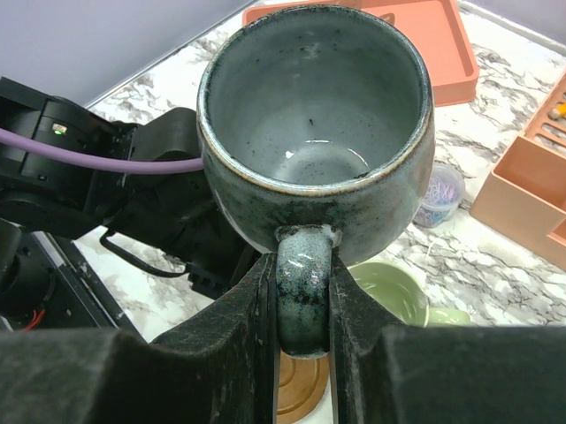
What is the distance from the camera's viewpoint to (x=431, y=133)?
124 millimetres

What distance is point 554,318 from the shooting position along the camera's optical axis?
0.38 meters

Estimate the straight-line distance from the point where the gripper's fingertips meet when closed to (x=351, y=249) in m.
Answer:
0.02

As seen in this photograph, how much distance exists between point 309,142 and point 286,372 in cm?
29.0

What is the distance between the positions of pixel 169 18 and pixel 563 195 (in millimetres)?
672

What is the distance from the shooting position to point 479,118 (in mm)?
517

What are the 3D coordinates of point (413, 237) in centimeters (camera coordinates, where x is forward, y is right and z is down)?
(44.7, 15.6, 3.0)

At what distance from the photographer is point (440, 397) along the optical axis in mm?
29

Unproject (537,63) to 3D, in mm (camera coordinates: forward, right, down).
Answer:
(553, 390, -229)

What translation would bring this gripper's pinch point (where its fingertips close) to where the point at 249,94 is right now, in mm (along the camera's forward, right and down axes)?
(8, -22, -68)

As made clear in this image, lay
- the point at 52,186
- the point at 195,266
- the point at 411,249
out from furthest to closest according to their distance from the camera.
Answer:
the point at 411,249 > the point at 195,266 > the point at 52,186

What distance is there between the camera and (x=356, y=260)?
0.15 m

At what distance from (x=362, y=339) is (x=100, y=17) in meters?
0.70

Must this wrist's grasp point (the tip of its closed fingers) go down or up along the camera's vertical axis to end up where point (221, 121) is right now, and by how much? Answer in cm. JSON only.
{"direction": "up", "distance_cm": 5.3}

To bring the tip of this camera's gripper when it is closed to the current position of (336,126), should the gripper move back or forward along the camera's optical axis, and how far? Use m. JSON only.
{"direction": "forward", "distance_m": 0.028}

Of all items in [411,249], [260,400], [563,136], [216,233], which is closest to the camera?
[260,400]

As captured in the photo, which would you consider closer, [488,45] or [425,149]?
[425,149]

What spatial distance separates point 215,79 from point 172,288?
14.54 inches

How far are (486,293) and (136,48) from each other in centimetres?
66.8

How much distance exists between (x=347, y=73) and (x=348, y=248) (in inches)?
2.94

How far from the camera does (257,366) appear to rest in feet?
0.27

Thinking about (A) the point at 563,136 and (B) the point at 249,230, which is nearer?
(B) the point at 249,230

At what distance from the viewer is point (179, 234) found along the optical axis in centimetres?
31.0

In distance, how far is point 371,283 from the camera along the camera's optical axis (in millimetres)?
407

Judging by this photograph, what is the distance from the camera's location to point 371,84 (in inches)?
6.16

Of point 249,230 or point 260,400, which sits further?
point 249,230

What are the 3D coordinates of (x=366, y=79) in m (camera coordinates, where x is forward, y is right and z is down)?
(0.156, 0.035, -0.055)
